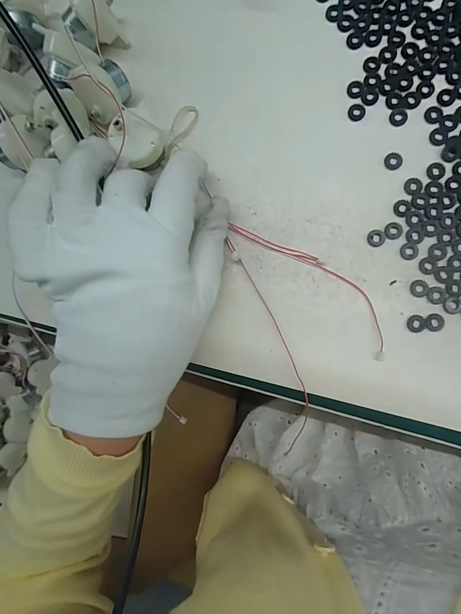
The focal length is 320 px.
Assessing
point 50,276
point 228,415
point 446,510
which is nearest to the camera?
point 50,276

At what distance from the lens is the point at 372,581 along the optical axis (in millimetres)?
177

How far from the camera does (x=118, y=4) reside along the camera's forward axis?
22.8 cm

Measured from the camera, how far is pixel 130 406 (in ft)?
0.527

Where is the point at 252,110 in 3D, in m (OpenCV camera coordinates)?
(0.015, -0.133, 0.220)

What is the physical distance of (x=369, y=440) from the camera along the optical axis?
0.299 meters

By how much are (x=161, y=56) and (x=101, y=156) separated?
106mm

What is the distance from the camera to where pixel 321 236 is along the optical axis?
0.209 meters

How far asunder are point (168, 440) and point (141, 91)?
31.4cm

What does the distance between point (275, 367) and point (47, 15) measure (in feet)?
0.959

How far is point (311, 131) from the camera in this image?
213mm

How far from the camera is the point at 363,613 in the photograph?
162 mm

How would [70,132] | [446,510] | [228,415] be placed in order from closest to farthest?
1. [70,132]
2. [446,510]
3. [228,415]

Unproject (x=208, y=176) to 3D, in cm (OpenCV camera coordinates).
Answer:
(-1.4, -8.7, 21.6)

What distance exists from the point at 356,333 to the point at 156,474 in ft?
0.843

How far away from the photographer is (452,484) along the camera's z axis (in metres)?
0.246

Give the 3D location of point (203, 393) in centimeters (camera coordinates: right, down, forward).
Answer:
(-3.1, 9.9, 37.3)

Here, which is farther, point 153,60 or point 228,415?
point 228,415

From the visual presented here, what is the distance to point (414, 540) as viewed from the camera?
20.6 centimetres

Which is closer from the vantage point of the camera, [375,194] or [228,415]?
[375,194]

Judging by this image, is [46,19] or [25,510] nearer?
[25,510]

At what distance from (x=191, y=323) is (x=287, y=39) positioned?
0.662 feet

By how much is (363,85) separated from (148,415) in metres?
0.238
